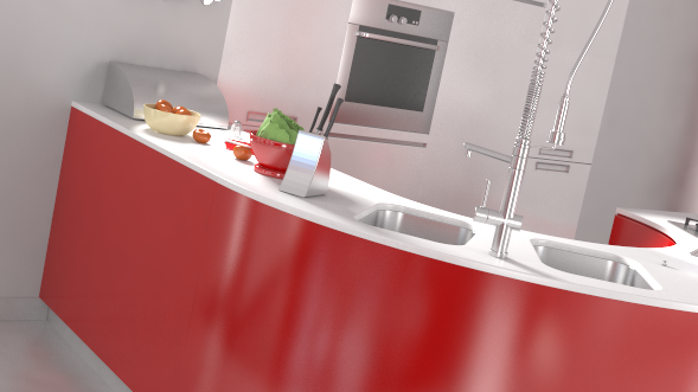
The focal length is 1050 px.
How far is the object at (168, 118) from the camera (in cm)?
371.9
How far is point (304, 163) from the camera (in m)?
3.014
